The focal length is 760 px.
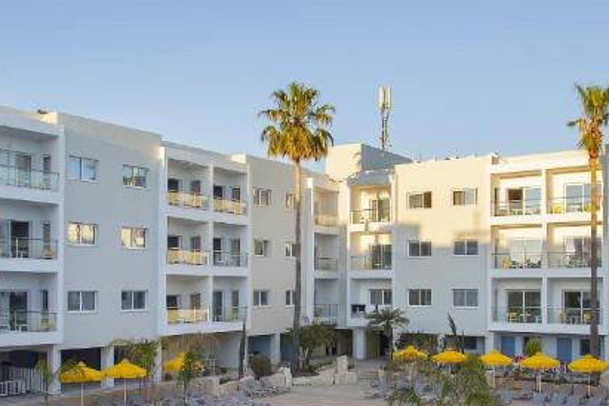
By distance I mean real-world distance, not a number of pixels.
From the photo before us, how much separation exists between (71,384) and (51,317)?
3.51 meters

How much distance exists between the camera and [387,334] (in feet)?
130

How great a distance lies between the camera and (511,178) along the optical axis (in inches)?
1539

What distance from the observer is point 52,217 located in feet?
97.8

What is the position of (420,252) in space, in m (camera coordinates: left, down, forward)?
(-6.24, 2.78, 40.92)

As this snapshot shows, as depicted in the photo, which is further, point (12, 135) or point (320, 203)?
point (320, 203)

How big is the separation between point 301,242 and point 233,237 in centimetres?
554

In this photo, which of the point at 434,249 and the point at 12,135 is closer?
the point at 12,135

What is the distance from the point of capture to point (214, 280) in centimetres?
3665

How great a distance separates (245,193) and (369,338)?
1243cm

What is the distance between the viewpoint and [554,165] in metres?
37.3

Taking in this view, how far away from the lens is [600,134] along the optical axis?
3212 centimetres

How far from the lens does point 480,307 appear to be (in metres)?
38.3

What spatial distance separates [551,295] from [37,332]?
23801 millimetres

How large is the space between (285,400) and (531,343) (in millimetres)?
11730

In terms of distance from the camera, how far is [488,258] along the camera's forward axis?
38.2 m

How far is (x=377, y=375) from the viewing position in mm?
32363

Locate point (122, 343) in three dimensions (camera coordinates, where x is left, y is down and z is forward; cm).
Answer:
(734, 570, 3011)

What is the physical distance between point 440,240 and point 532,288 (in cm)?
536

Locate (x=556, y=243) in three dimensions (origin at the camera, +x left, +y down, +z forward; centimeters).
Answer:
(-1237, 210, 3731)
